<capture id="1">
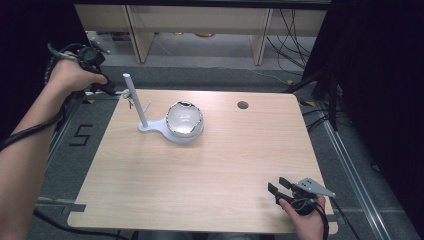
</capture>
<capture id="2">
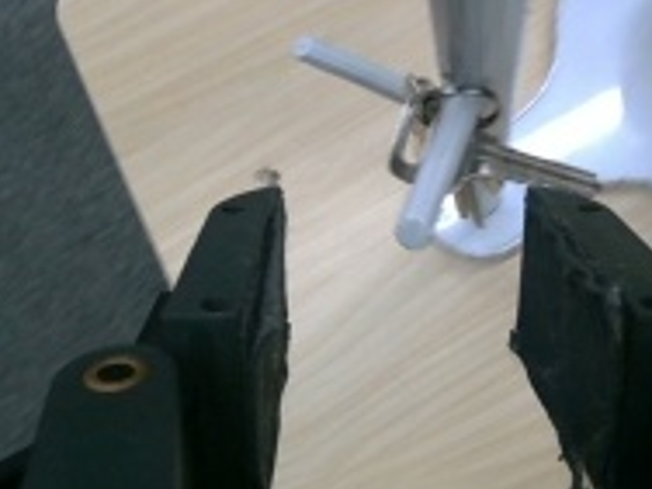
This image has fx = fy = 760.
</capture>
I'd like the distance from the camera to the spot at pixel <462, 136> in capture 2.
0.167 m

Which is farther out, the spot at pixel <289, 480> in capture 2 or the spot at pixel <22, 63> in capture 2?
the spot at pixel <22, 63> in capture 2

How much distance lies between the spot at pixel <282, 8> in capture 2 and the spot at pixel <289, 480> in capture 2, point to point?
0.238 m

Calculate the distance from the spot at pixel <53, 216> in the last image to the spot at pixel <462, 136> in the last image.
1.015 m

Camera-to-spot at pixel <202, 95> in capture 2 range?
0.396 m

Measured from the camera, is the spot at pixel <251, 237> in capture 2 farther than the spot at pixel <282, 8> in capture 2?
nope

